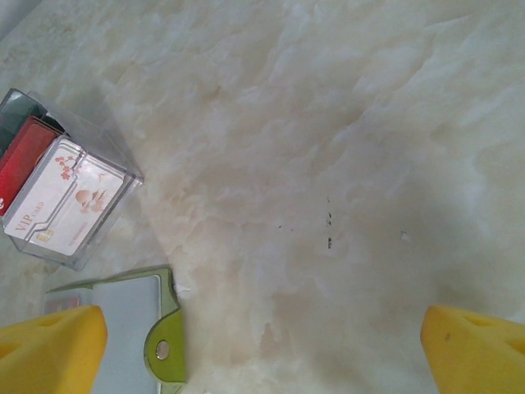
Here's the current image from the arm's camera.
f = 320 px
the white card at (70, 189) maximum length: 3.5 inches
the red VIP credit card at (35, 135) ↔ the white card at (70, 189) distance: 1.9 inches
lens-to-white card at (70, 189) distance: 10.2 inches
